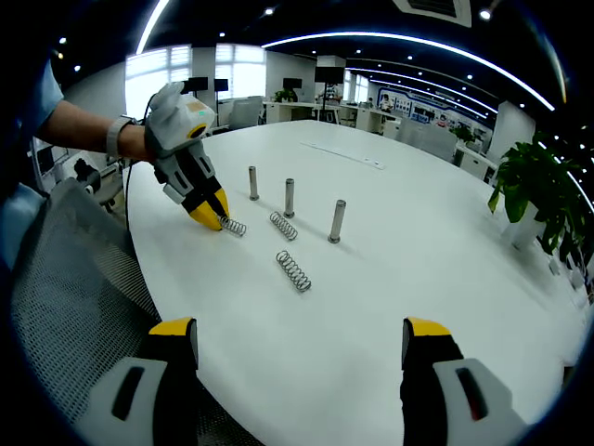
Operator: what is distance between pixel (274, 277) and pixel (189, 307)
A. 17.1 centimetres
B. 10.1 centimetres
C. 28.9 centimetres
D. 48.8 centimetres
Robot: B.
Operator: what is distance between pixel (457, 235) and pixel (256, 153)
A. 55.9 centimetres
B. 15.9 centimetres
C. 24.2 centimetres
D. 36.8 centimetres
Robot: A.
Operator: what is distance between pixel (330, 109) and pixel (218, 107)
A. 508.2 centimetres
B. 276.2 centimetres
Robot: B.
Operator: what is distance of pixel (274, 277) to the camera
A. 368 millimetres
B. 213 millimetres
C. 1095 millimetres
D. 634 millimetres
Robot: B.
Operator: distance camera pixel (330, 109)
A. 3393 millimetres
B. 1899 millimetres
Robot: A.
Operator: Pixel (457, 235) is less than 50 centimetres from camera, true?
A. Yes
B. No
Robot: A.
